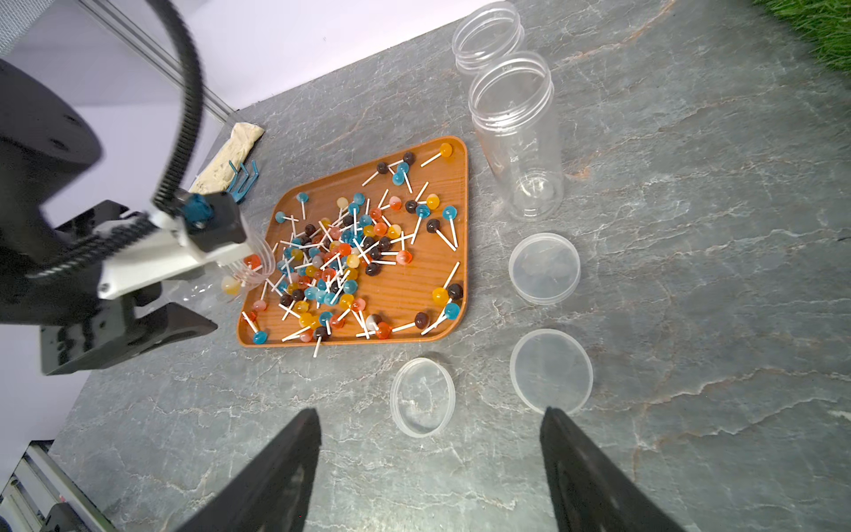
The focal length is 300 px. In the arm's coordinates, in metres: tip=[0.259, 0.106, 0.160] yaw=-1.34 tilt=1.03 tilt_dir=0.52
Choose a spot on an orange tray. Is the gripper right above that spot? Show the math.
Orange tray: pixel (394, 292)
Going straight down, the gripper lands at: (519, 432)
Offset right in the picture ≈ -0.108 m
Offset up in the picture ≈ 0.118 m
Picture right, in the arm's axes = (cos(yaw), sin(yaw)) = (cos(-1.34), sin(-1.34)) = (0.229, -0.973)
Picture up, in the arm's axes = (-sin(yaw), cos(yaw)) = (0.973, 0.229)
Move = offset right · picture right + offset up · picture up = -0.108 · (0.229, -0.973) + 0.118 · (0.973, 0.229) = (0.090, 0.132) m
New position = tip + move = (0.259, 0.106) + (0.090, 0.132) = (0.349, 0.238) m
Distance to move = √(0.090² + 0.132²) = 0.160 m
Lined up (within 0.02 m)? 0.160 ≥ 0.02, so no
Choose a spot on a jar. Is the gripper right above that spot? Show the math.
Jar: pixel (515, 117)
Going straight down, the gripper lands at: (519, 432)
Offset right in the picture ≈ 0.041 m
Offset up in the picture ≈ 0.158 m
Picture right, in the arm's axes = (cos(yaw), sin(yaw)) = (cos(-1.34), sin(-1.34)) = (0.229, -0.973)
Picture up, in the arm's axes = (-sin(yaw), cos(yaw)) = (0.973, 0.229)
Move = offset right · picture right + offset up · picture up = 0.041 · (0.229, -0.973) + 0.158 · (0.973, 0.229) = (0.163, -0.004) m
New position = tip + move = (0.259, 0.106) + (0.163, -0.004) = (0.422, 0.102) m
Distance to move = √(0.163² + (-0.004)²) = 0.163 m
Lined up (within 0.02 m)? 0.163 ≥ 0.02, so no
